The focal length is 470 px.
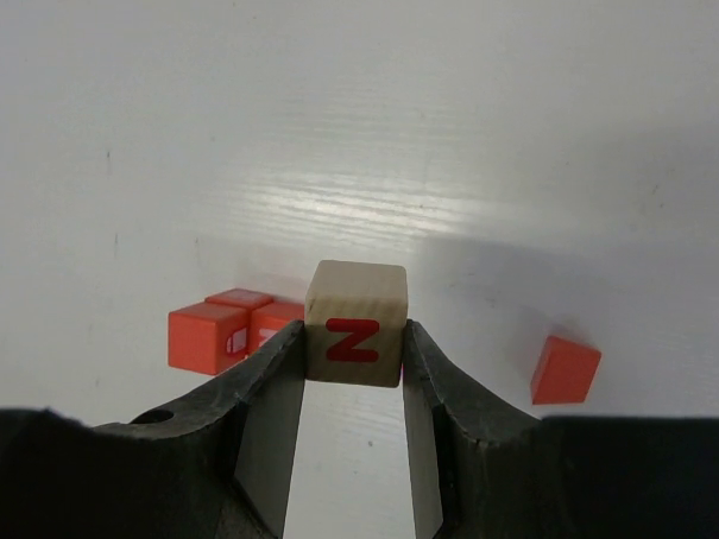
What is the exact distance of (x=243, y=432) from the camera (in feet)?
0.251

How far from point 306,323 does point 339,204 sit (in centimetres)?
13.6

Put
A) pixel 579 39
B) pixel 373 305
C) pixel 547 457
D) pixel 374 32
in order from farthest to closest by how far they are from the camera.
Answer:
pixel 374 32 > pixel 579 39 > pixel 373 305 > pixel 547 457

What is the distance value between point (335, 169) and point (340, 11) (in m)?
0.084

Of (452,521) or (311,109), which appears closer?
(452,521)

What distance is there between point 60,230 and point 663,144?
0.370 m

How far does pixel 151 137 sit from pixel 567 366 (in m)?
0.277

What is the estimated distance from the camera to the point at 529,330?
242mm

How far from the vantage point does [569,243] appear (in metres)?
0.231

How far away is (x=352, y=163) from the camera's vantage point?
0.847 ft

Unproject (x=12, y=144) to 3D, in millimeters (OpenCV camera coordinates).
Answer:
(-242, -87, 329)

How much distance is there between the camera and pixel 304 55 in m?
0.258

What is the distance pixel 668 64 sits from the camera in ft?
0.684

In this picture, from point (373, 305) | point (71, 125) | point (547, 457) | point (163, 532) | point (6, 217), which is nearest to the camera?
point (547, 457)

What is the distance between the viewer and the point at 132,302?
1.036 ft

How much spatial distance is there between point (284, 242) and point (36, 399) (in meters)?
0.244

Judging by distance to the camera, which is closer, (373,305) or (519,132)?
(373,305)

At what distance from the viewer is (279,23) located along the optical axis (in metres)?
0.260

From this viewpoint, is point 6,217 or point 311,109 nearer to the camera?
point 311,109

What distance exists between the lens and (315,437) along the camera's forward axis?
28.8cm

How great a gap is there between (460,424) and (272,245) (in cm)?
22.5

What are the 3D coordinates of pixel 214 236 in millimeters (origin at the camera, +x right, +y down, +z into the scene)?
(-89, -20, 290)

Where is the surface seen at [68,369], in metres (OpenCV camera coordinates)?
(-0.212, 0.073, 0.342)
